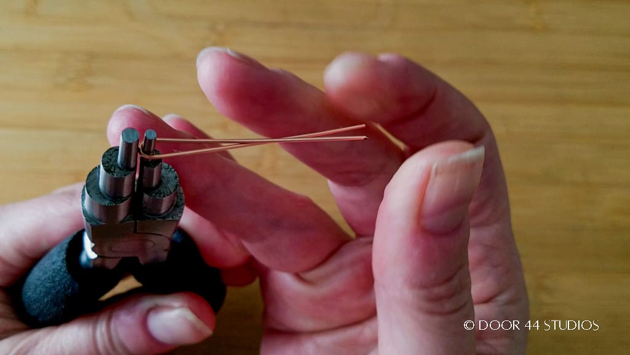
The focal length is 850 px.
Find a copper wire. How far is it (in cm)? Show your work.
Location: (254, 142)
Edges: (140, 153), (365, 135)
Span in pixels = sqrt((365 - 140)^2 + (153 - 135)^2) = 226 px
True span ≈ 4.9 cm
Depth = focal length * true span / span in pixels = 850 * 4.9 / 226 = 18.4 cm
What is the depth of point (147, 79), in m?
0.293
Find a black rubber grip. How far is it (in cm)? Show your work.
Location: (63, 285)
Edges: (18, 310), (117, 268)
Span in pixels = sqrt((117 - 18)^2 + (310 - 268)^2) = 108 px
True span ≈ 2.8 cm
Depth = focal length * true span / span in pixels = 850 * 2.8 / 108 = 22.0 cm
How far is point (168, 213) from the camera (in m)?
0.185
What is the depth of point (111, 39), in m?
0.301
